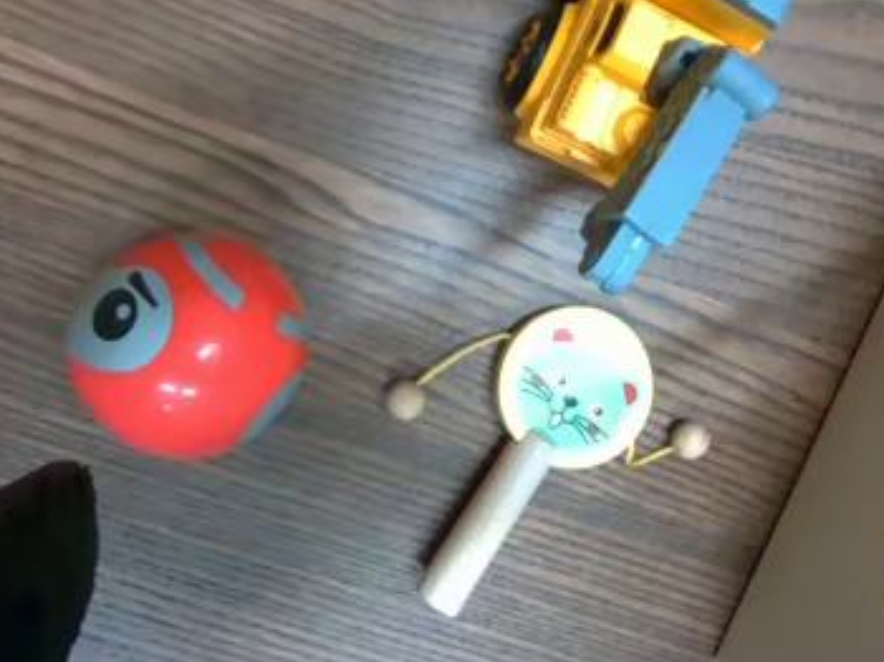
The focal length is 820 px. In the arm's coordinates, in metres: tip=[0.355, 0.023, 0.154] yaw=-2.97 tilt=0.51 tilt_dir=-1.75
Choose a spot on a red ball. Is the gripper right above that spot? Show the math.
Red ball: at (188, 339)
Going straight down, the gripper lands at: (402, 333)
Offset right in the picture ≈ -0.055 m
Offset up in the picture ≈ 0.005 m
Picture right, in the arm's axes = (cos(yaw), sin(yaw)) = (cos(-2.97), sin(-2.97)) = (-0.985, -0.171)
Picture up, in the arm's axes = (-sin(yaw), cos(yaw)) = (0.171, -0.985)
Move = offset right · picture right + offset up · picture up = -0.055 · (-0.985, -0.171) + 0.005 · (0.171, -0.985) = (0.055, 0.004) m
Goal = tip + move = (0.355, 0.023) + (0.055, 0.004) = (0.410, 0.027) m
Length of the move = √(0.055² + 0.004²) = 0.055 m
Lined up (within 0.02 m)? 0.055 ≥ 0.02, so no
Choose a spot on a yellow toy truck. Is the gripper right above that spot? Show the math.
Yellow toy truck: at (663, 39)
Going straight down, the gripper lands at: (402, 333)
Offset right in the picture ≈ 0.064 m
Offset up in the picture ≈ 0.083 m
Picture right, in the arm's axes = (cos(yaw), sin(yaw)) = (cos(-2.97), sin(-2.97)) = (-0.985, -0.171)
Picture up, in the arm's axes = (-sin(yaw), cos(yaw)) = (0.171, -0.985)
Move = offset right · picture right + offset up · picture up = 0.064 · (-0.985, -0.171) + 0.083 · (0.171, -0.985) = (-0.049, -0.093) m
Goal = tip + move = (0.355, 0.023) + (-0.049, -0.093) = (0.306, -0.070) m
Length of the move = √((-0.049)² + (-0.093)²) = 0.105 m
Lined up (within 0.02 m)? 0.105 ≥ 0.02, so no
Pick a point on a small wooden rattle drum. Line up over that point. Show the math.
Small wooden rattle drum: at (561, 392)
Going straight down, the gripper lands at: (402, 333)
Offset right in the picture ≈ 0.051 m
Offset up in the picture ≈ -0.019 m
Picture right, in the arm's axes = (cos(yaw), sin(yaw)) = (cos(-2.97), sin(-2.97)) = (-0.985, -0.171)
Picture up, in the arm's axes = (-sin(yaw), cos(yaw)) = (0.171, -0.985)
Move = offset right · picture right + offset up · picture up = 0.051 · (-0.985, -0.171) + (-0.019) · (0.171, -0.985) = (-0.053, 0.010) m
Goal = tip + move = (0.355, 0.023) + (-0.053, 0.010) = (0.302, 0.033) m
Length of the move = √((-0.053)² + 0.010²) = 0.054 m
Lined up already (within 0.02 m)? 0.054 ≥ 0.02, so no
